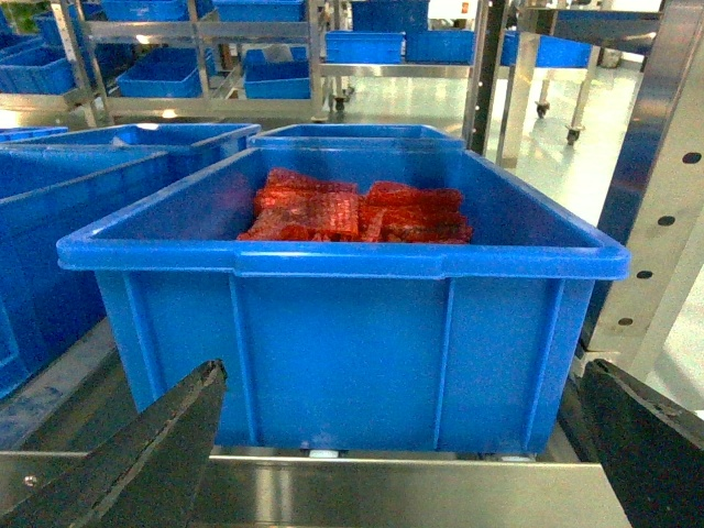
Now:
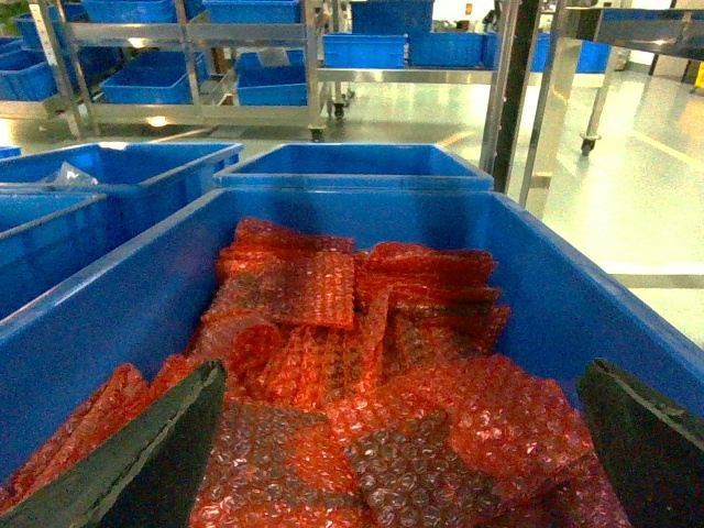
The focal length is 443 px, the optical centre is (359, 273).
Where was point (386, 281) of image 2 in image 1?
[381, 209]
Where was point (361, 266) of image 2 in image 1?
[363, 202]
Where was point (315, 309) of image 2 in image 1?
[330, 223]
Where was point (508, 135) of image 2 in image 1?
[483, 115]
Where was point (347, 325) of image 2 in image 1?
[353, 232]
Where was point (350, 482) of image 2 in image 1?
hidden
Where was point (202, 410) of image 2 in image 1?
on the gripper
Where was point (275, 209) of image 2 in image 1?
[296, 163]
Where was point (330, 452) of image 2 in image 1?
hidden
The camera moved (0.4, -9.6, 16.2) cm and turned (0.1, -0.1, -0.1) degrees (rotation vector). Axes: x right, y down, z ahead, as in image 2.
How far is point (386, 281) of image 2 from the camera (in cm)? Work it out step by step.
Match in image 1: (381, 209)
Lens distortion: small
Without the rotation = (381, 209) rotated by (-0.1, 0.1, 0.1) degrees = (382, 210)
Parallax in y = 210 - 281 = -71 px
Pixels from centre = 210 - 273 = -63 px
Depth = (focal length × move down - pixels from centre × move ahead) / parallax = (443 × (-9.6) - (-63) × 16.2) / (-71) = (-4252.8 - (-1020.6)) / (-71) = -3232.2 / (-71) = 45.5 cm
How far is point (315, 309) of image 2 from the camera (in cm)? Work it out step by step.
Match in image 1: (330, 223)
Lens distortion: small
Without the rotation = (330, 223) rotated by (-0.1, 0.1, 0.1) degrees = (331, 224)
Parallax in y = 224 - 309 = -85 px
Pixels from centre = 224 - 273 = -49 px
Depth = (focal length × move down - pixels from centre × move ahead) / parallax = (443 × (-9.6) - (-49) × 16.2) / (-85) = (-4252.8 - (-793.8)) / (-85) = -3459 / (-85) = 40.7 cm
